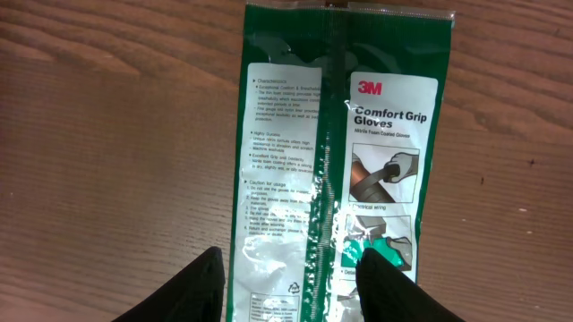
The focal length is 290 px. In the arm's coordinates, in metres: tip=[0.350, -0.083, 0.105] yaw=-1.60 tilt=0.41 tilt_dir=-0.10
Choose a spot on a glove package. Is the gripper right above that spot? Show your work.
Glove package: pixel (345, 66)
Where the gripper would land: (282, 204)
Offset right in the picture ≈ 0.039 m
Offset up in the picture ≈ 0.091 m
Picture right, in the arm's axes = (cos(yaw), sin(yaw)) = (cos(-1.60), sin(-1.60)) = (-0.029, -1.000)
Picture up, in the arm's axes = (-sin(yaw), cos(yaw)) = (1.000, -0.029)
Move = offset right · picture right + offset up · picture up = 0.039 · (-0.029, -1.000) + 0.091 · (1.000, -0.029) = (0.090, -0.042) m
Target = tip + move = (0.350, -0.083) + (0.090, -0.042) = (0.440, -0.125) m
Distance to move = √(0.090² + (-0.042)²) = 0.099 m
Lined up (within 0.02 m)? 0.099 ≥ 0.02, so no
